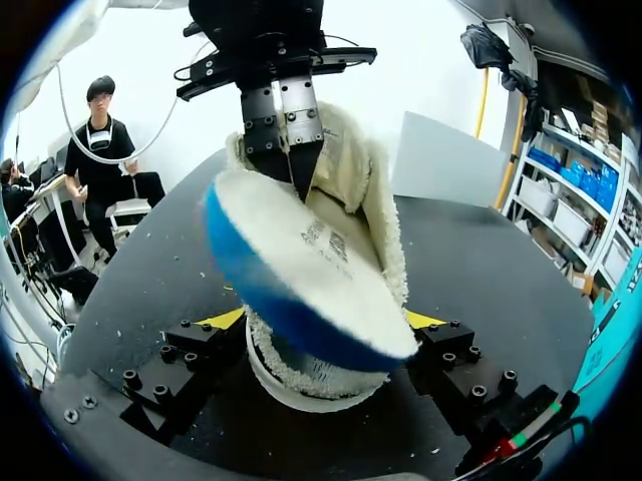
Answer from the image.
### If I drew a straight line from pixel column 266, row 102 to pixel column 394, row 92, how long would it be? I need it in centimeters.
158.3

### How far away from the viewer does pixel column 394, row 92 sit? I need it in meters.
1.214

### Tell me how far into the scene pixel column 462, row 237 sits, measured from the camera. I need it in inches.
9.5

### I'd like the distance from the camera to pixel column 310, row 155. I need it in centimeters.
11.2

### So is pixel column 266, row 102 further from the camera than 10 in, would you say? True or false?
false

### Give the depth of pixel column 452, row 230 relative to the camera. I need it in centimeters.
25.3

